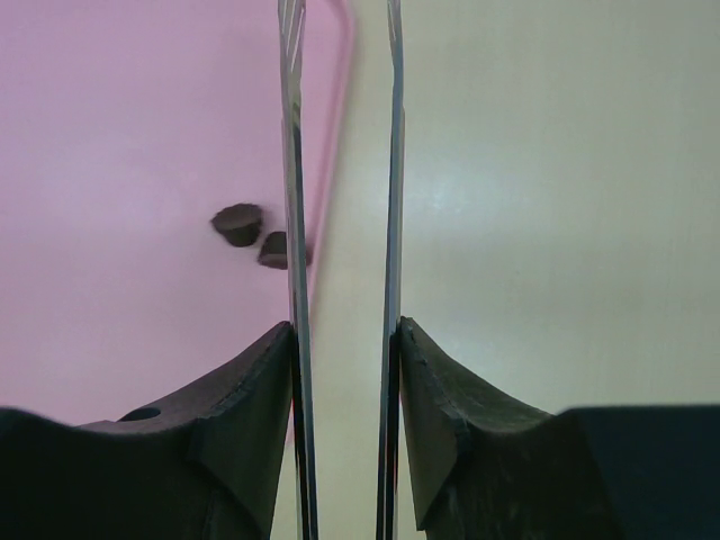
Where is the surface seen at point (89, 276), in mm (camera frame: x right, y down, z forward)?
(-166, 2, 268)

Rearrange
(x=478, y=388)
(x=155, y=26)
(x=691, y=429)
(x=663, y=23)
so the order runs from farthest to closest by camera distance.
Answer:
(x=663, y=23) → (x=155, y=26) → (x=478, y=388) → (x=691, y=429)

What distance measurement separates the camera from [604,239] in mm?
294

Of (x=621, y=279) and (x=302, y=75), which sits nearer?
(x=302, y=75)

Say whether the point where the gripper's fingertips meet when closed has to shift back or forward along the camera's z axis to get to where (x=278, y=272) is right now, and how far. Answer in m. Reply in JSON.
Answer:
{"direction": "forward", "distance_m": 0.127}

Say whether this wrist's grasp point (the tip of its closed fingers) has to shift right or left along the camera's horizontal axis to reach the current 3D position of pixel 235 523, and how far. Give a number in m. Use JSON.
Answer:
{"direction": "left", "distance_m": 0.017}

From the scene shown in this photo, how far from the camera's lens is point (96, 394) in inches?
10.87

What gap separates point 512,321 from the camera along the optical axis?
0.294 m

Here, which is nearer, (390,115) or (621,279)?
(390,115)

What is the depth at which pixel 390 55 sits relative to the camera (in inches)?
10.69

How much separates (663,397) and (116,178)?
389 millimetres

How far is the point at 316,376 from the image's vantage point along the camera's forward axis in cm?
28.8

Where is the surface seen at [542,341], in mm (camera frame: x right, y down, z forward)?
(121, 46, 297)

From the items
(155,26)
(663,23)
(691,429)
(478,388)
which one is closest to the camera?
(691,429)

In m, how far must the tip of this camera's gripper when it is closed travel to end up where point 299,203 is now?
0.142

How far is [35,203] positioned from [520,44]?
31.2 centimetres

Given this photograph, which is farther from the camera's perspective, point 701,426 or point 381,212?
point 381,212

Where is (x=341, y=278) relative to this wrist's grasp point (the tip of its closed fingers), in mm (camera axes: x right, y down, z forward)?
(-8, -16, 133)

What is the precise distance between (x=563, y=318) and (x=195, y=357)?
9.50 inches

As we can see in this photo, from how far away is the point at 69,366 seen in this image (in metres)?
0.273

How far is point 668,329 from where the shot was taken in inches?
11.98

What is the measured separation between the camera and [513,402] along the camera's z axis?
0.080m

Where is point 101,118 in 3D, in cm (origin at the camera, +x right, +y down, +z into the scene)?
(-15.3, -9.1, 25.9)

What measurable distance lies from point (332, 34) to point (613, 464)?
0.934 ft

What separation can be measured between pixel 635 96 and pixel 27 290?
1.318ft

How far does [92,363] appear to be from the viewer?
27.4cm

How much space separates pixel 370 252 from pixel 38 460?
250 mm
